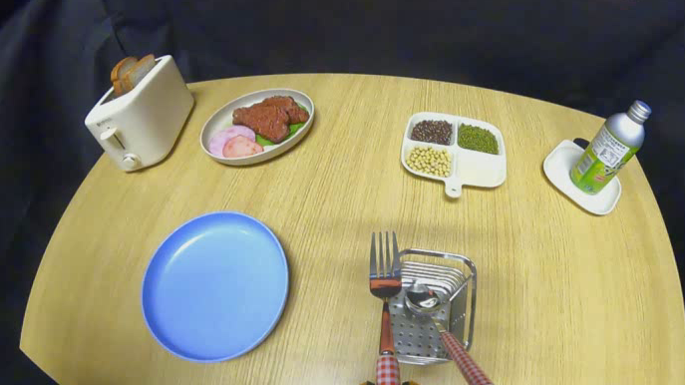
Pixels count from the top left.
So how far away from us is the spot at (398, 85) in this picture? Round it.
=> 62 cm or so.
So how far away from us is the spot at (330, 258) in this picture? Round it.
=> 38 cm or so.
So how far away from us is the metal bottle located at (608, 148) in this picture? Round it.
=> 31 cm or so.
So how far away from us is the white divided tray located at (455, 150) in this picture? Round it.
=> 46 cm or so.
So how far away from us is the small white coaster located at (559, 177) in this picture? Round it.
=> 42 cm or so.
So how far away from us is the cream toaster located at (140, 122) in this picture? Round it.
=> 45 cm or so.
